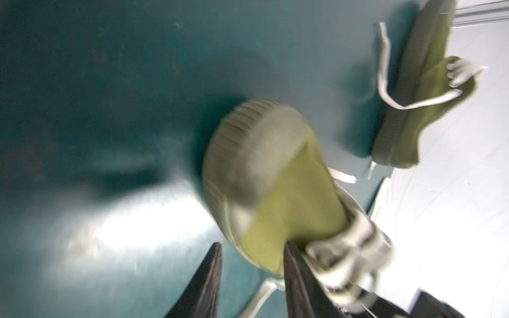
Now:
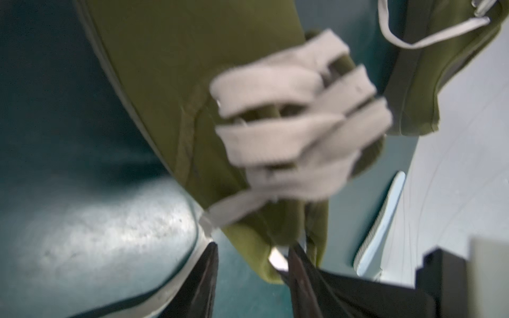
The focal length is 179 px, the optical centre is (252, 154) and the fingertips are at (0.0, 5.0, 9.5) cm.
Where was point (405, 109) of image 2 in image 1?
[394, 151]
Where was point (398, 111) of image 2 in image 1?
[388, 153]
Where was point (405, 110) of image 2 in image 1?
[394, 152]
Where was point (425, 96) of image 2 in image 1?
[409, 144]
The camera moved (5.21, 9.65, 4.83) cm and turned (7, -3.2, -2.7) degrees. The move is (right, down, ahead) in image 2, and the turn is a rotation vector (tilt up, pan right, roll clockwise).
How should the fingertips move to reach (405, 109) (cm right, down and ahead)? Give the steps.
In image 1: (394, 151)
Lens distortion: small
Corrected for the turn = (394, 151) rotated by (-7, 3.2, 2.7) degrees = (412, 181)
Parallax in y = 181 - 109 = 72 px
Pixels from centre = 181 - 154 = 27 px
Depth = (focal length * move down - pixels from centre * move ahead) / parallax = (179 * 9.65 - 27 * 4.83) / 72 = (1727.35 - 130.41) / 72 = 1596.94 / 72 = 22.2 cm
Right of the camera ~ 19.2 cm
Down from the camera ~ -5.2 cm
Offset = (right, down, depth) - fingertips = (19.2, -5.2, 22.2) - (0.0, 5.0, 9.5) = (19.2, -10.2, 12.7) cm
Would the fingertips close on that exact spot? no
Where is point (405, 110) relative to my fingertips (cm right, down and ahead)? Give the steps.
In image 1: (394, 152)
Lens distortion: small
Corrected for the turn = (394, 152) rotated by (-7, 3.2, 2.7) degrees = (412, 182)
Parallax in y = 182 - 110 = 72 px
Pixels from centre = 182 - 154 = 28 px
Depth = (focal length * move down - pixels from centre * move ahead) / parallax = (179 * 9.65 - 28 * 4.83) / 72 = (1727.35 - 135.24) / 72 = 1592.11 / 72 = 22.1 cm
Right of the camera ~ 19.0 cm
Down from the camera ~ -5.1 cm
Offset = (right, down, depth) - fingertips = (19.0, -5.1, 22.1) - (0.0, 5.0, 9.5) = (19.0, -10.1, 12.6) cm
Would the fingertips close on that exact spot? no
